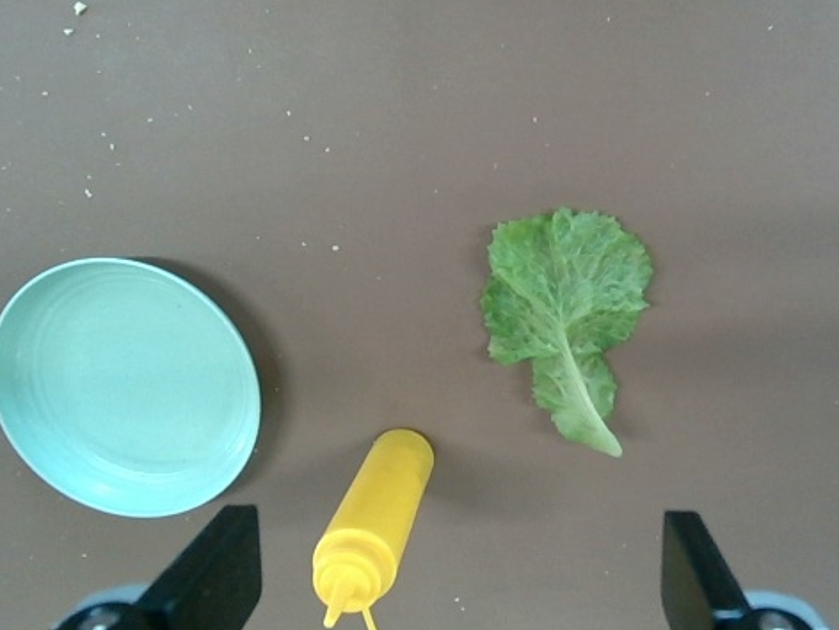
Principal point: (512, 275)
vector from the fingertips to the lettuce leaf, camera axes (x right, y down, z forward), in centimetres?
(4.4, -4.3, 29.6)
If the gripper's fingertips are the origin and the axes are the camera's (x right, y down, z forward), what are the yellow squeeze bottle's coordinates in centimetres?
(-7.2, 8.8, 20.6)
